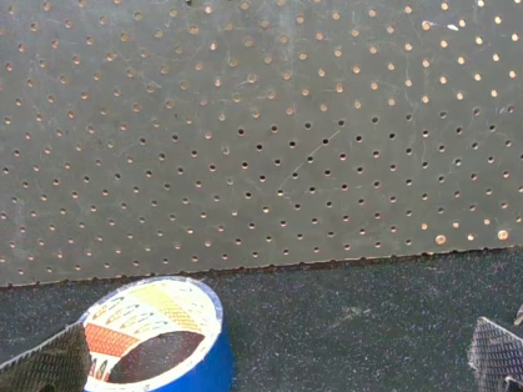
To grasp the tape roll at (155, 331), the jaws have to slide left.
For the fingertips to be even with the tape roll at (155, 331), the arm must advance 14.0 cm.
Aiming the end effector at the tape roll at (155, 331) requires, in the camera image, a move down.
